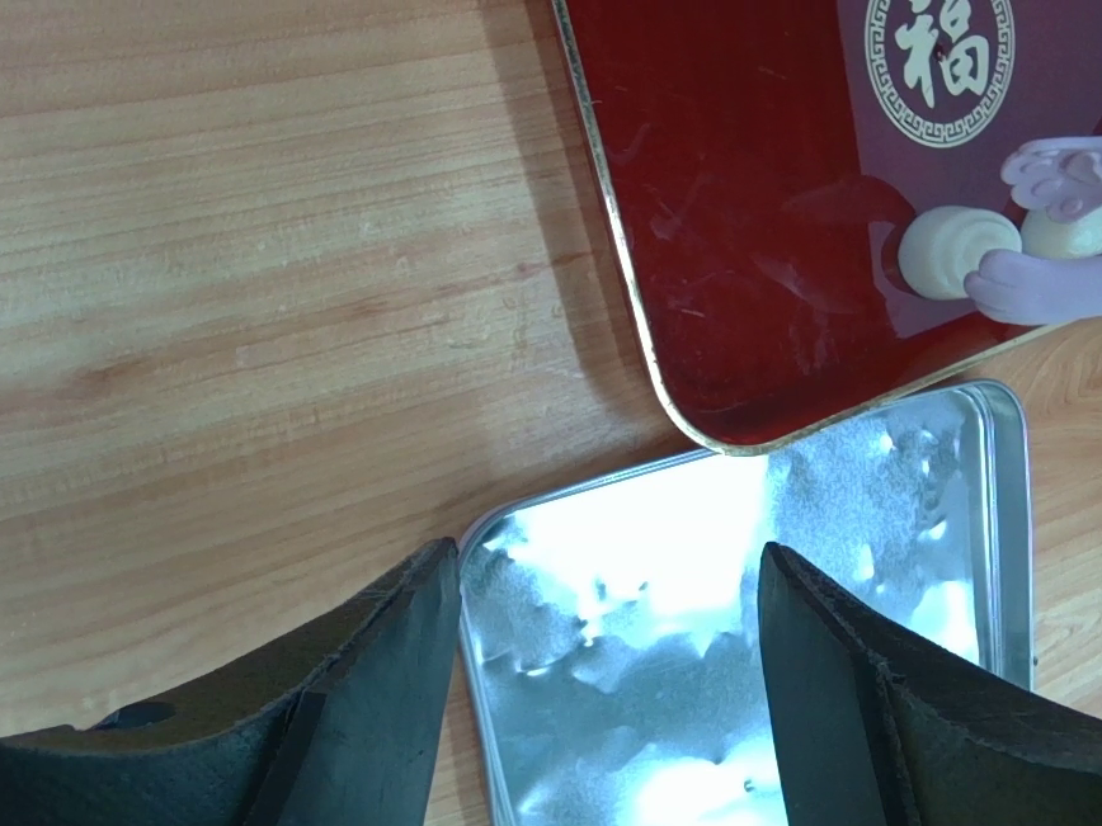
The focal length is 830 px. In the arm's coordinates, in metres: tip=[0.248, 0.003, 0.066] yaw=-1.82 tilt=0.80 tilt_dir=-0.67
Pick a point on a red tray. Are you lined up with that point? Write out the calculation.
Red tray: pixel (780, 147)
Going straight down, the gripper lands at: (523, 510)
Offset right in the image ≈ 0.071 m
Offset up in the image ≈ 0.090 m
Image right, in the arm's axes = (cos(yaw), sin(yaw)) = (cos(-1.82), sin(-1.82)) = (-0.247, -0.969)
Image up, in the arm's axes = (-sin(yaw), cos(yaw)) = (0.969, -0.247)
Move = offset right × image right + offset up × image up = 0.071 × (-0.247, -0.969) + 0.090 × (0.969, -0.247) = (0.070, -0.091) m
Target = tip + move = (0.248, 0.003) + (0.070, -0.091) = (0.318, -0.088) m
Distance to move = √(0.070² + (-0.091)²) = 0.115 m
Lined up (within 0.02 m)? 0.115 ≥ 0.02, so no
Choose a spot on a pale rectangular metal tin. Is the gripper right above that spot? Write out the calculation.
Pale rectangular metal tin: pixel (610, 632)
Going straight down, the gripper lands at: (523, 510)
Offset right in the image ≈ 0.026 m
Offset up in the image ≈ -0.037 m
Image right, in the arm's axes = (cos(yaw), sin(yaw)) = (cos(-1.82), sin(-1.82)) = (-0.247, -0.969)
Image up, in the arm's axes = (-sin(yaw), cos(yaw)) = (0.969, -0.247)
Move = offset right × image right + offset up × image up = 0.026 × (-0.247, -0.969) + (-0.037) × (0.969, -0.247) = (-0.042, -0.016) m
Target = tip + move = (0.248, 0.003) + (-0.042, -0.016) = (0.206, -0.013) m
Distance to move = √((-0.042)² + (-0.016)²) = 0.045 m
Lined up (within 0.02 m)? 0.045 ≥ 0.02, so no
